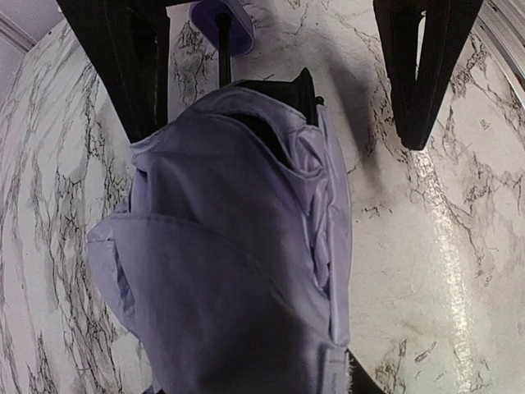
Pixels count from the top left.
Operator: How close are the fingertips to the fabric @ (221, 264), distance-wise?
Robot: 61 mm
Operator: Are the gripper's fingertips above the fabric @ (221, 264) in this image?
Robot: no
